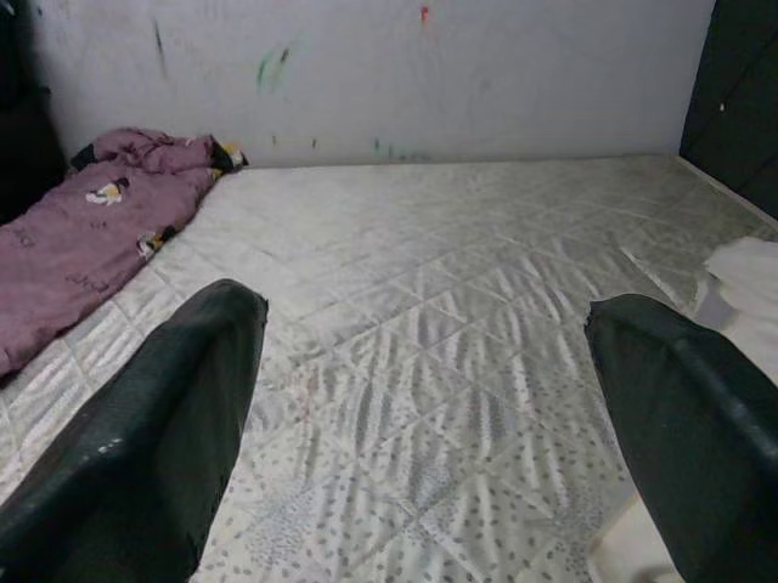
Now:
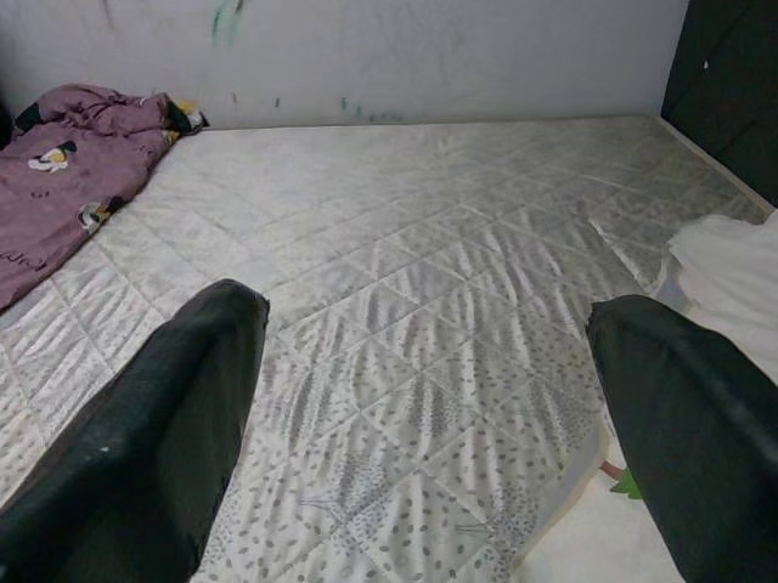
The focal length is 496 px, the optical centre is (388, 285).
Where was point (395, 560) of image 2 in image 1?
[470, 551]
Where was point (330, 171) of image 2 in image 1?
[367, 205]
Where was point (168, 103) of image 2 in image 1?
[213, 144]
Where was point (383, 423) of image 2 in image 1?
[444, 428]
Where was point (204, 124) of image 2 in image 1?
[244, 163]
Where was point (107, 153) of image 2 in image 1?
[157, 188]
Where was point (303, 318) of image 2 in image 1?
[356, 335]
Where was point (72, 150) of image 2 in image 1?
[125, 185]
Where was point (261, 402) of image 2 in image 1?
[325, 409]
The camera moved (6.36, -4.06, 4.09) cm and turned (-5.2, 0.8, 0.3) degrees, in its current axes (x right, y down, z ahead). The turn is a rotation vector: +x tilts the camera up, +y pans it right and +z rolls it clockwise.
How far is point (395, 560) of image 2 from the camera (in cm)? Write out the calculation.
Same point in image 1: (470, 551)
Lens distortion: small
Without the rotation = (470, 551) rotated by (5.2, -0.8, -0.3) degrees = (461, 495)
Parallax in x = 461 - 395 = 66 px
Pixels from centre = 461 - 388 = 73 px
Depth = (focal length × move right - pixels from centre × move ahead) / parallax = (496 × 6.36 - 73 × 4.09) / 66 = (3154.56 - 298.57) / 66 = 2855.99 / 66 = 43.3 cm
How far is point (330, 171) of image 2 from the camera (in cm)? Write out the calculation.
Same point in image 1: (367, 205)
Lens distortion: small
Without the rotation = (367, 205) rotated by (5.2, -0.8, -0.3) degrees = (359, 158)
Parallax in x = 359 - 330 = 29 px
Pixels from centre = 359 - 388 = -29 px
Depth = (focal length × move right - pixels from centre × move ahead) / parallax = (496 × 6.36 - (-29) × 4.09) / 29 = (3154.56 - (-118.61)) / 29 = 3273.17 / 29 = 112.9 cm
